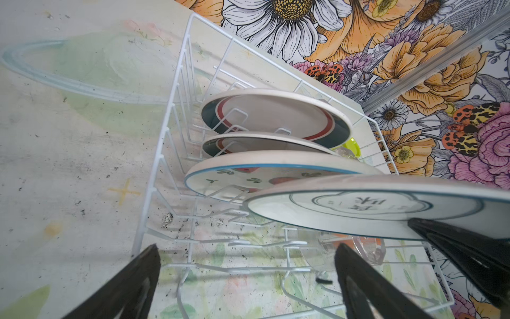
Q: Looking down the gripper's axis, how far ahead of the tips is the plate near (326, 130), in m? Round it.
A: 0.14
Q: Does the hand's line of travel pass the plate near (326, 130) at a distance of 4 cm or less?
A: no
